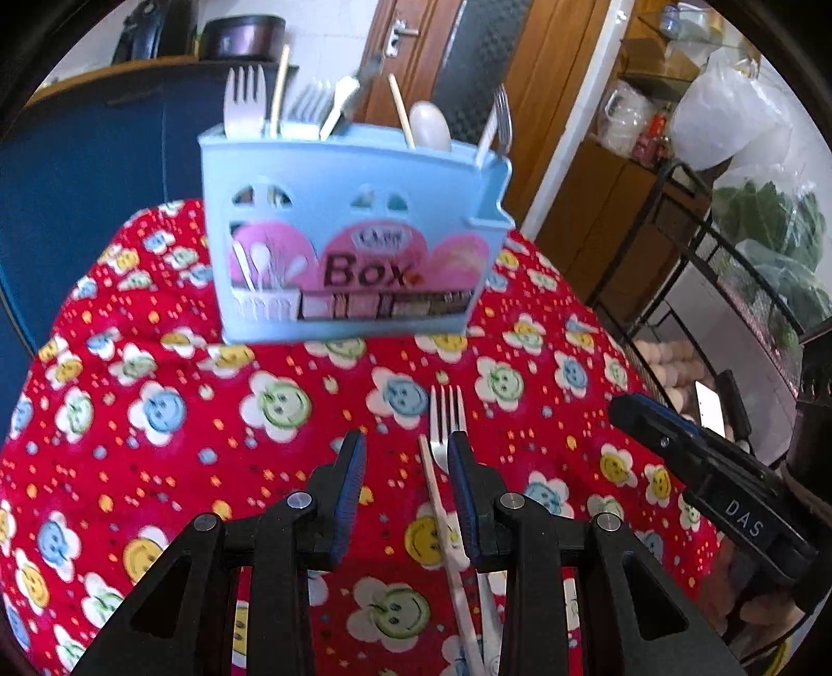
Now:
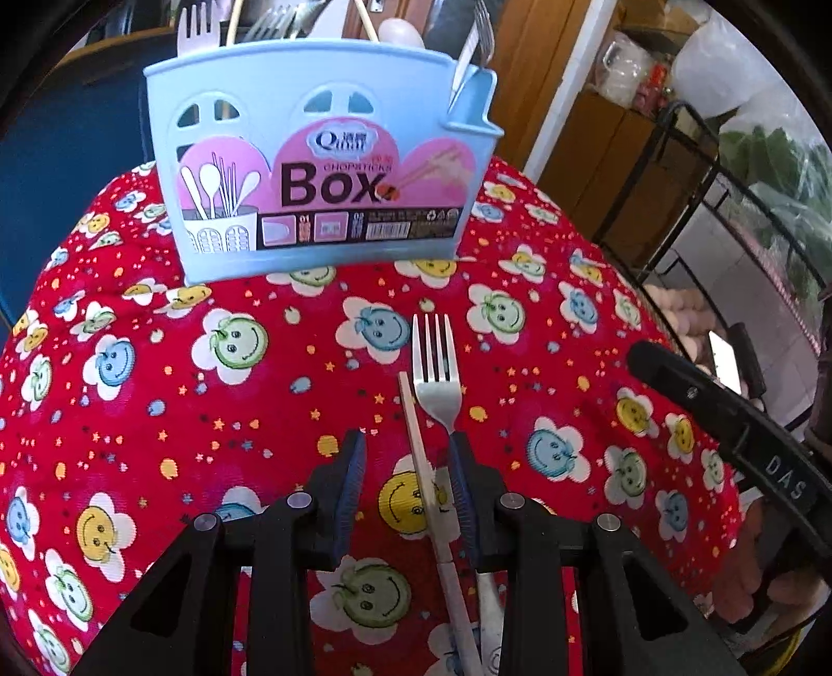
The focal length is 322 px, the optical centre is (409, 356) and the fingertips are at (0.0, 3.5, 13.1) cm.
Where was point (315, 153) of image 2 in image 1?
[357, 247]
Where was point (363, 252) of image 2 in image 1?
[389, 326]
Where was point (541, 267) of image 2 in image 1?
[539, 337]
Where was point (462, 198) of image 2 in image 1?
[475, 282]
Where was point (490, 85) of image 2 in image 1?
[506, 174]
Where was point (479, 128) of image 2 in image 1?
[495, 223]
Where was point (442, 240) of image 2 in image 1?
[456, 316]
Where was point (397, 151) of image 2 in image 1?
[425, 247]
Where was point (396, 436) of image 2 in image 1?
[418, 487]
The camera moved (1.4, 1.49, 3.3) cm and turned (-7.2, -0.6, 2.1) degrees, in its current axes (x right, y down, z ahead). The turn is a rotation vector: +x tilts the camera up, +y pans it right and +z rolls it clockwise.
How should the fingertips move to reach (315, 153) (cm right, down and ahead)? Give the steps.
Same point in image 1: (357, 247)
Lens distortion: too large to triangulate
Depth by eye ≈ 12.1 cm
Right of the camera ≈ -4.3 cm
Down from the camera ≈ -9.2 cm
Offset = (right, down, depth) − fingertips = (-4.3, -9.2, 12.1) − (0.0, 3.5, 13.1) = (-4.3, -12.7, -1.0) cm
Would the fingertips close on that exact spot? no
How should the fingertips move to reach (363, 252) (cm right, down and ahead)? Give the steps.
Same point in image 1: (389, 326)
Lens distortion: too large to triangulate
Depth by eye ≈ 18.1 cm
Right of the camera ≈ -2.7 cm
Down from the camera ≈ -6.1 cm
Offset = (right, down, depth) − fingertips = (-2.7, -6.1, 18.1) − (0.0, 3.5, 13.1) = (-2.7, -9.6, 5.0) cm
Would the fingertips close on that exact spot? no
